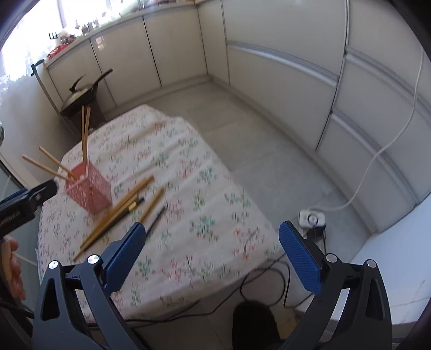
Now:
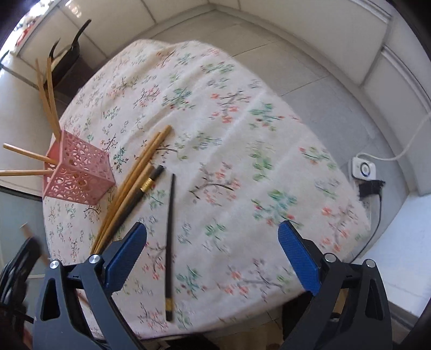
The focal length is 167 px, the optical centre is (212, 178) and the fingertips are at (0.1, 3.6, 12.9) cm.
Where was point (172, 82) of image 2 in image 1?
[159, 148]
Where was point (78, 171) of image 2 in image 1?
[93, 186]
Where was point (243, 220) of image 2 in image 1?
[183, 232]
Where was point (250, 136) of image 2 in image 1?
[195, 186]
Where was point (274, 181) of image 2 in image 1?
[204, 212]
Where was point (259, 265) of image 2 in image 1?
[189, 260]
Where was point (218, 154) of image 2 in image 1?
[175, 195]
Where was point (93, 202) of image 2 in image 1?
[93, 212]
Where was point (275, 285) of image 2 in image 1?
[198, 275]
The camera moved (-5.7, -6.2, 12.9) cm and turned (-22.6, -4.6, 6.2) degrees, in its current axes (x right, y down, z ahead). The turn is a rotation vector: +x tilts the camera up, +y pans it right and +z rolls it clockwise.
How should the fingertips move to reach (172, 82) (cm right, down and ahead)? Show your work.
Same point in image 1: (159, 148)
Lens distortion: too large to triangulate
Depth ~ 24.0 cm
Right of the camera ~ -6.7 cm
Down from the camera ~ -16.0 cm
From the fingertips = (right, down, depth) - fingertips = (-6.7, -16.0, 24.0) - (0.1, 3.6, 12.9) = (-6.8, -19.6, 11.1) cm
If I closed now, would that point be between the fingertips? no
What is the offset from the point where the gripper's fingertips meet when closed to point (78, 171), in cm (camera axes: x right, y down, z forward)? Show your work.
Same point in image 1: (93, 186)
Lens distortion: too large to triangulate
Depth ~ 15.7 cm
Right of the camera ~ -16.7 cm
Down from the camera ~ -0.8 cm
From the fingertips = (right, down, depth) - fingertips = (-16.7, -0.8, 15.7) - (0.1, 3.6, 12.9) = (-16.8, -4.4, 2.8) cm
If I closed now, would that point be between the fingertips? no
